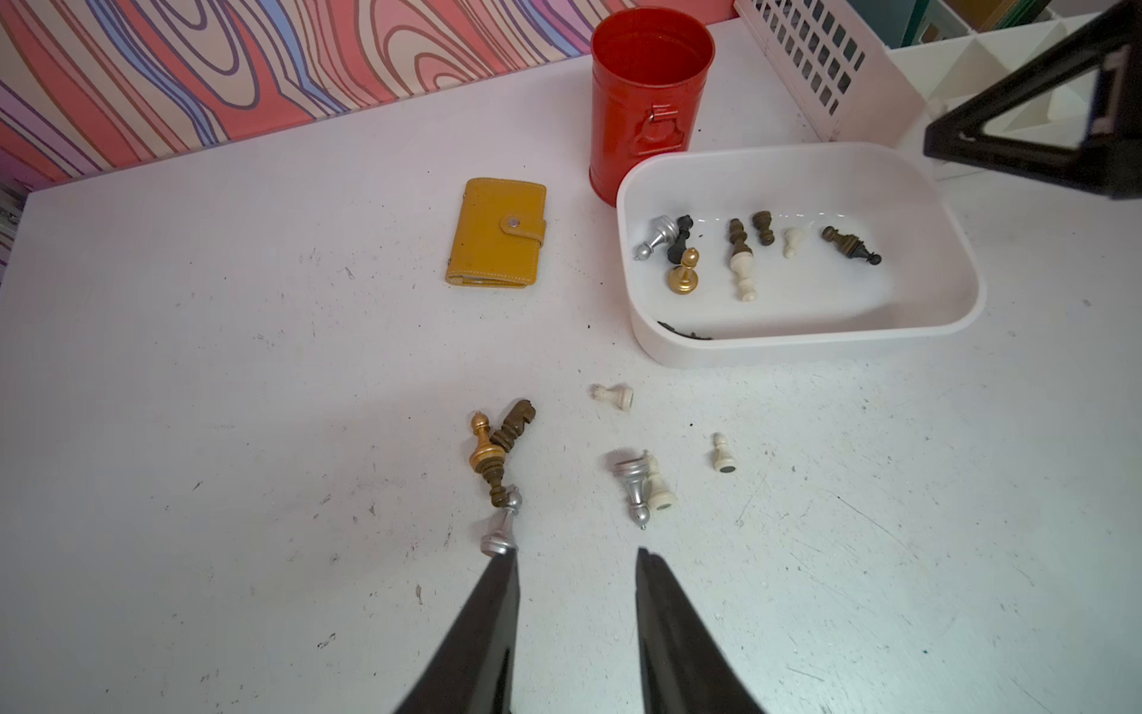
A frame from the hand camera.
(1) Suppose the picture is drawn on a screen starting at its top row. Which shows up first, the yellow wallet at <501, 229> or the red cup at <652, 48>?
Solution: the red cup
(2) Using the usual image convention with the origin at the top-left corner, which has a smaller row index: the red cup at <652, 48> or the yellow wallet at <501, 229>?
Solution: the red cup
